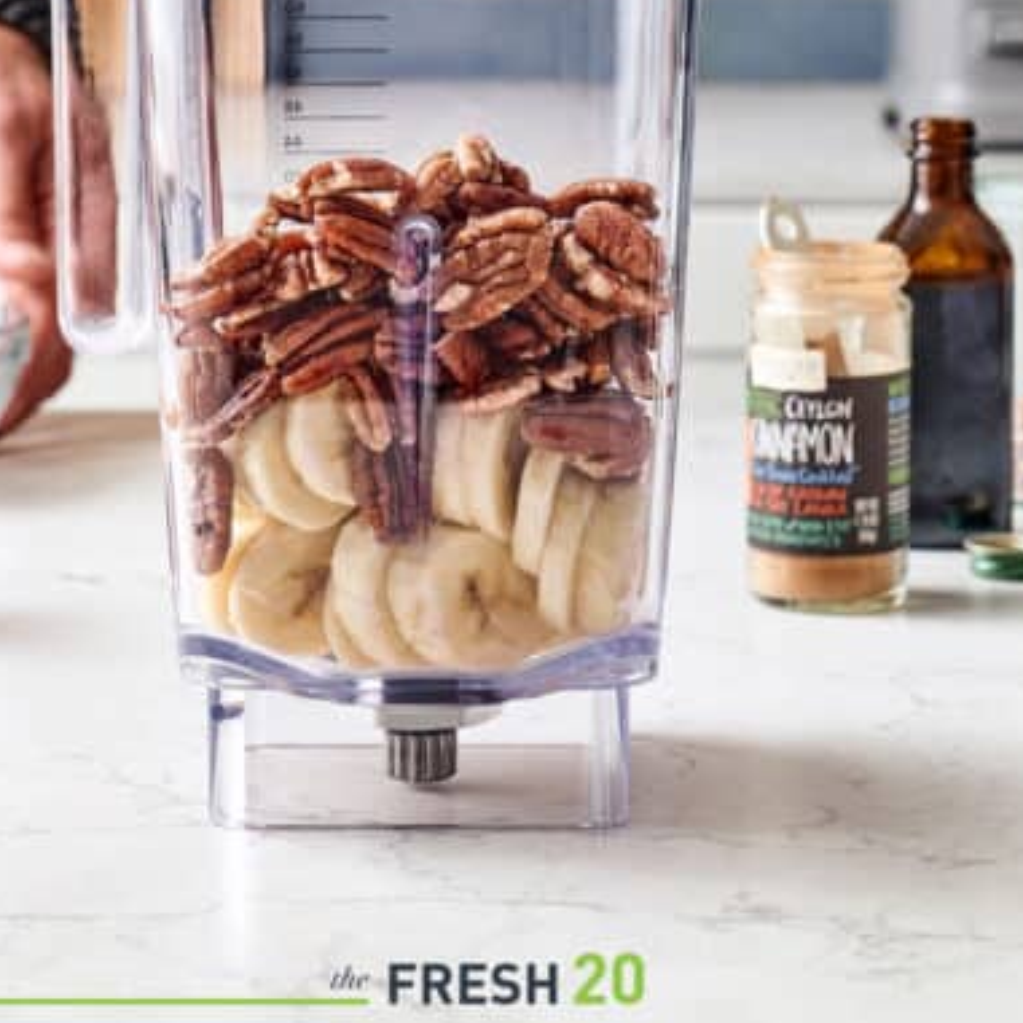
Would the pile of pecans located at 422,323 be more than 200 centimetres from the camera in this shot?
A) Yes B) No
B) No
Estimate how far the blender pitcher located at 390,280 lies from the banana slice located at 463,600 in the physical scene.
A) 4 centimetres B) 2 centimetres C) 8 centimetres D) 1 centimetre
C) 8 centimetres
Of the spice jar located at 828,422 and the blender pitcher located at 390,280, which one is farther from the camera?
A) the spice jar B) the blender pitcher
A) the spice jar
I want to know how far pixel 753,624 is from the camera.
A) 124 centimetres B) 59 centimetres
A) 124 centimetres
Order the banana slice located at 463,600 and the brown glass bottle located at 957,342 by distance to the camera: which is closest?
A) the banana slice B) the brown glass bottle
A) the banana slice
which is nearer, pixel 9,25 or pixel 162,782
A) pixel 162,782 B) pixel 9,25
A) pixel 162,782
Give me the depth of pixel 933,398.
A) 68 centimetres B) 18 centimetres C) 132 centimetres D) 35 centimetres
C) 132 centimetres
